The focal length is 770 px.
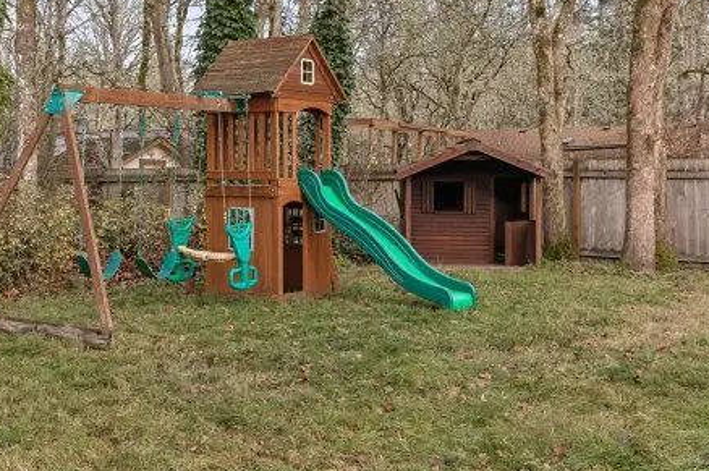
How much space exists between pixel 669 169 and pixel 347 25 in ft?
25.8

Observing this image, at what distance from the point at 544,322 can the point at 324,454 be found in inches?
159

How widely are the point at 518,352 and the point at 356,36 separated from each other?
1937cm

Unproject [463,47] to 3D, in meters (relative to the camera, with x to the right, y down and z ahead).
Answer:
(3.49, -6.03, 24.74)

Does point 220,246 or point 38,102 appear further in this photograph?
point 38,102

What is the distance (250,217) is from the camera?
374 inches

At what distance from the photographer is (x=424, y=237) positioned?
1407 cm

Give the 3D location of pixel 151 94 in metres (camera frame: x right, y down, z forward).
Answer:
(-2.18, -1.51, 8.10)

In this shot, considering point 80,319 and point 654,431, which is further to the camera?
point 80,319

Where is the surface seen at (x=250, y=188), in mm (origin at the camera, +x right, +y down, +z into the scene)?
(-1305, -586, 9513)

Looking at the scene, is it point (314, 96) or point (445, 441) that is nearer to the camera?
point (445, 441)

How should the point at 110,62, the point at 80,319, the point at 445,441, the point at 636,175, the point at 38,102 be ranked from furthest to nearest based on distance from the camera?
1. the point at 110,62
2. the point at 38,102
3. the point at 636,175
4. the point at 80,319
5. the point at 445,441

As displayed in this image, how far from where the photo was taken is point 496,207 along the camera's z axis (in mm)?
14142

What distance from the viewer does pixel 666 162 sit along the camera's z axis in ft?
41.6

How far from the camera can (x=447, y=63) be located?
26213 mm

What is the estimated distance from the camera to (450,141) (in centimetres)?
2609

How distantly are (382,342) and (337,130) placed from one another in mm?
10147

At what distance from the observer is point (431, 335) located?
730cm

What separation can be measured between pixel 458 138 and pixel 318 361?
17029 mm

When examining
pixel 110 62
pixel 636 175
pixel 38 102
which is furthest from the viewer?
pixel 110 62

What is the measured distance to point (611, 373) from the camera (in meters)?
6.09

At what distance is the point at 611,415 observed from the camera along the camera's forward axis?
16.7 feet

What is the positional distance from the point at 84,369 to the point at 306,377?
1.76m
